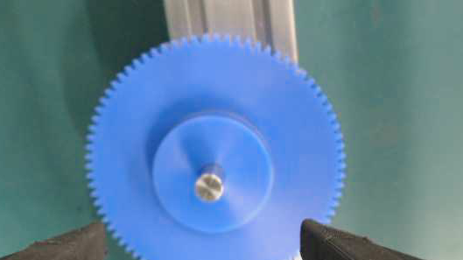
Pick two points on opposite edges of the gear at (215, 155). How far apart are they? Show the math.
True size ≈ 11.2 cm
Edges: (125, 246), (301, 70)
Size in the image = √((301 - 125)² + (246 - 70)²) = 249 px
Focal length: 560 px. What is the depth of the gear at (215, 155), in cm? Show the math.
Depth = focal length · true size / size in the image = 560 · 11.2 / 249 = 25.2 cm
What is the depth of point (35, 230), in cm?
32.1
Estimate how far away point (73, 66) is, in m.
0.294
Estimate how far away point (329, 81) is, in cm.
28.9
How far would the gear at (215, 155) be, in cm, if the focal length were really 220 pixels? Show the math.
Depth = focal length · true size / size in the image = 220 · 11.2 / 249 = 9.9 cm
